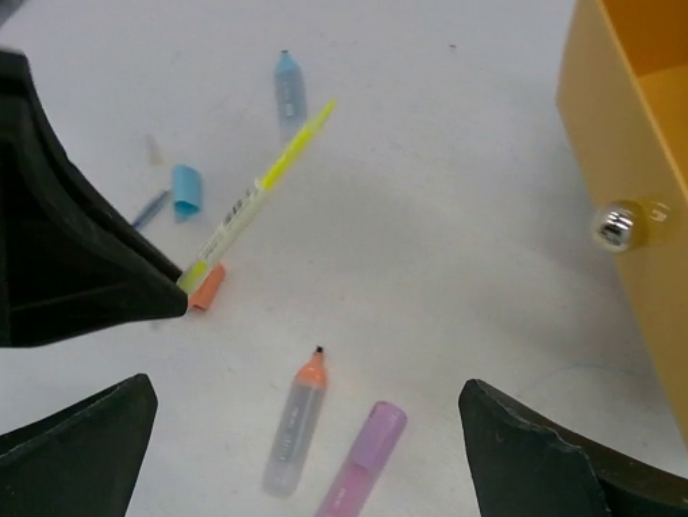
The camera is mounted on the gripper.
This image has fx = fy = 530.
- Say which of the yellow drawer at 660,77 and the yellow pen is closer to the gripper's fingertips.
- The yellow pen.
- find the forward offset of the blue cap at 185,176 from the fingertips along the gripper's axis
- 0.307 m.
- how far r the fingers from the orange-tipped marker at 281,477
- 0.228 m.
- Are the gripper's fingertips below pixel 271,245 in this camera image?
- Yes.
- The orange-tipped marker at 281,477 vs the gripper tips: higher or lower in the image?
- Lower.
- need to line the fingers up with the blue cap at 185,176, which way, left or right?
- Left.
